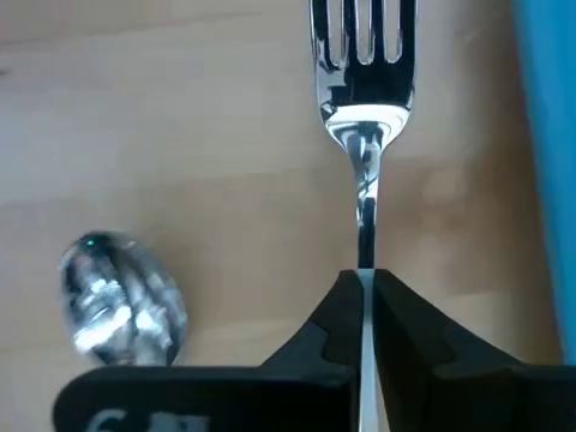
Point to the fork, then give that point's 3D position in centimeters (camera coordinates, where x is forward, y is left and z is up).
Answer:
(358, 72), at (9.7, -1.8, 3.6)

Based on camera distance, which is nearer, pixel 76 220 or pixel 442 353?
pixel 442 353

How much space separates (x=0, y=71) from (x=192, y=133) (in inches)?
2.36

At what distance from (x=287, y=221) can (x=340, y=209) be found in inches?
0.67

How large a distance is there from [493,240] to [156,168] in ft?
0.35

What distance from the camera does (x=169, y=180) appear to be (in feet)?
0.41

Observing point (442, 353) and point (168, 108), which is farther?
point (168, 108)

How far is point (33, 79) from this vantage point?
123 mm

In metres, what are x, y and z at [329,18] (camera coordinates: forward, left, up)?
(0.098, -0.011, 0.050)

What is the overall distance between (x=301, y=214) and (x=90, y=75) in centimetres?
7.6

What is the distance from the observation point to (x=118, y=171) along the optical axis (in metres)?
0.12

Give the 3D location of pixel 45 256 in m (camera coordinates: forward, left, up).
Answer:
(0.132, 0.078, -0.013)

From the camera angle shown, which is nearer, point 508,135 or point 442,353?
point 442,353

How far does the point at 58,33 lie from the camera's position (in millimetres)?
121

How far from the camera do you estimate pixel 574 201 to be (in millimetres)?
96

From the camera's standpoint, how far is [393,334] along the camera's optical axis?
7.0 centimetres

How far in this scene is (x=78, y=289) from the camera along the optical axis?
0.12m

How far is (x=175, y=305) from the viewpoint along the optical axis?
4.91 inches
